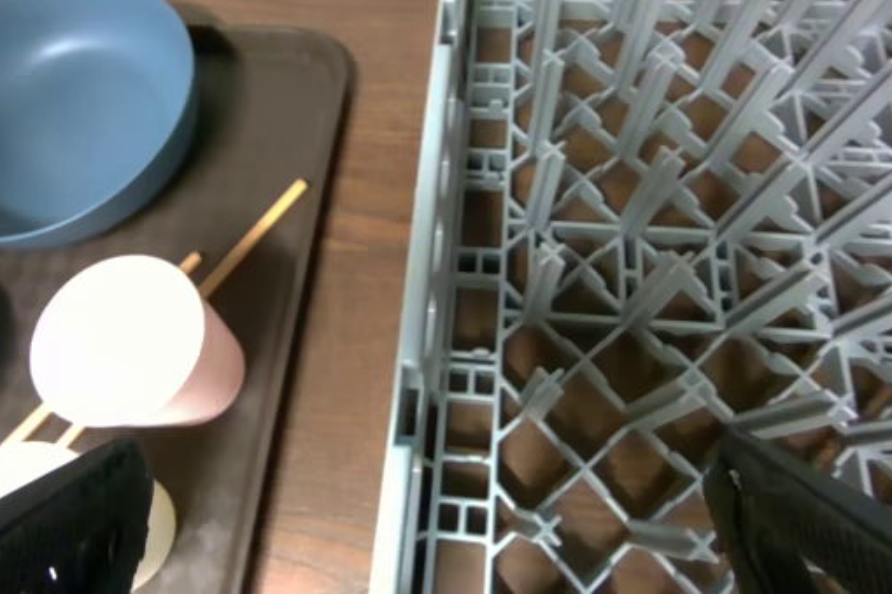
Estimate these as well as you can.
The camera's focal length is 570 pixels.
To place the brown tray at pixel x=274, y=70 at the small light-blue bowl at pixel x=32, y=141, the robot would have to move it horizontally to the left in the image.
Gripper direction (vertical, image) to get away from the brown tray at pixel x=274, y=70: down.
